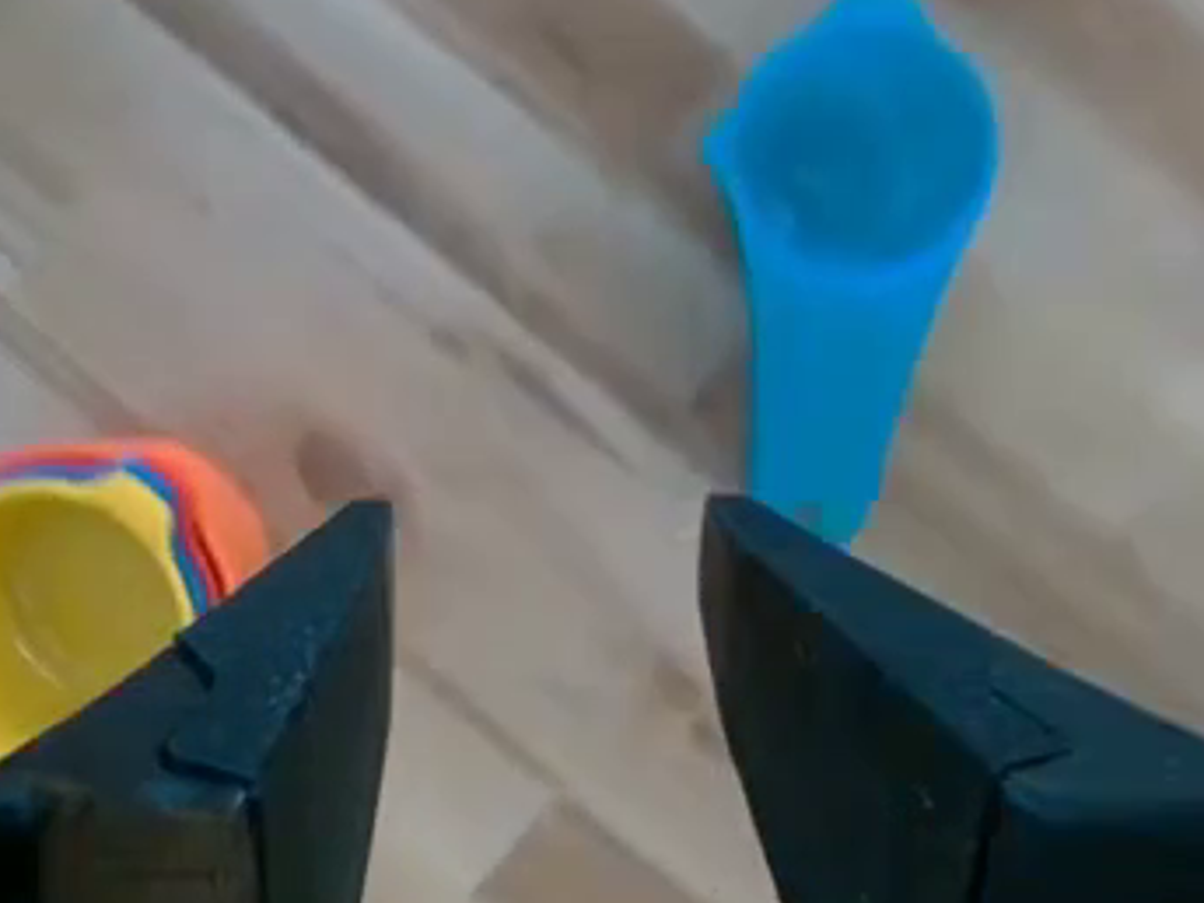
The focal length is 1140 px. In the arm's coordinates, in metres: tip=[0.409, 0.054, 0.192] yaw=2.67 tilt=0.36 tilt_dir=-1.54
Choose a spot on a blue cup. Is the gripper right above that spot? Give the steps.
Blue cup: pixel (855, 138)
Where the gripper would land: (625, 385)
Offset right in the picture ≈ 0.057 m
Offset up in the picture ≈ 0.063 m
Picture right, in the arm's axes = (cos(yaw), sin(yaw)) = (cos(2.67), sin(2.67)) = (-0.891, 0.454)
Picture up, in the arm's axes = (-sin(yaw), cos(yaw)) = (-0.454, -0.891)
Move = offset right * picture right + offset up * picture up = 0.057 * (-0.891, 0.454) + 0.063 * (-0.454, -0.891) = (-0.079, -0.030) m
New position = tip + move = (0.409, 0.054) + (-0.079, -0.030) = (0.330, 0.024) m
Distance to move = sqrt((-0.079)^2 + (-0.030)^2) = 0.085 m
Lined up (within 0.02 m)? 0.085 >= 0.02, so no
